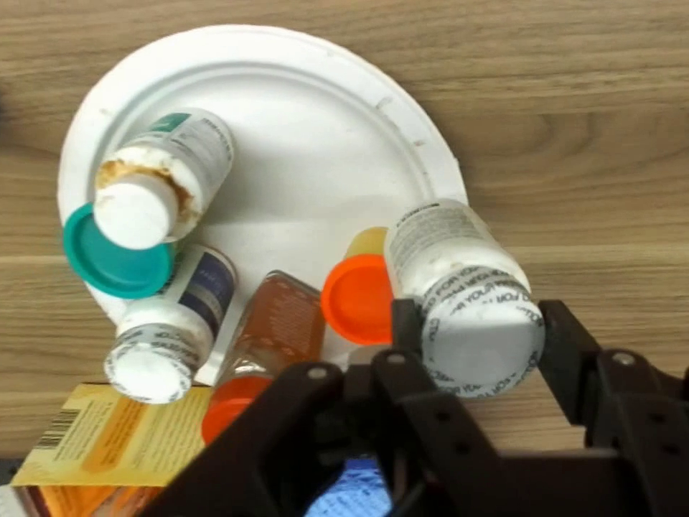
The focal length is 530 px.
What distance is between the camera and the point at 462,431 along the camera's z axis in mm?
91

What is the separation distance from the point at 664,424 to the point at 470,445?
0.036 m

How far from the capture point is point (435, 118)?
27.1 centimetres

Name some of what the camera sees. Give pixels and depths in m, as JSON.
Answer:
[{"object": "white plate", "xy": [310, 143], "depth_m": 0.280}, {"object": "green-labelled bottle", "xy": [198, 147], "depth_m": 0.233}, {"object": "white bottle", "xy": [439, 248], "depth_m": 0.175}, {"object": "tabletop", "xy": [639, 143], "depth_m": 0.269}]

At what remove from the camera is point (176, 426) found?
33.4 cm

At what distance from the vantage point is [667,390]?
0.115 meters

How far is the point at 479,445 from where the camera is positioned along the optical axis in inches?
3.45

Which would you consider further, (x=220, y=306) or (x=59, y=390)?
(x=59, y=390)

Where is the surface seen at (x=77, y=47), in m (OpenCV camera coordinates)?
(-0.130, -0.103, 0.268)

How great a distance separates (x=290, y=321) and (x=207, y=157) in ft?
0.315

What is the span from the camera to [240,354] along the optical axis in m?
0.254

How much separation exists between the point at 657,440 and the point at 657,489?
0.015 m

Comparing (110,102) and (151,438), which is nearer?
(110,102)

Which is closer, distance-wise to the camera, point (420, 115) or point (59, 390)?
point (420, 115)

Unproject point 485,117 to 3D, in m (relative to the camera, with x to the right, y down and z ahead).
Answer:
(0.073, -0.073, 0.269)

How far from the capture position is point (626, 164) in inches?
10.79

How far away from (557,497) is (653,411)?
2.8 centimetres

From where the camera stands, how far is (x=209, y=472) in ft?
0.296
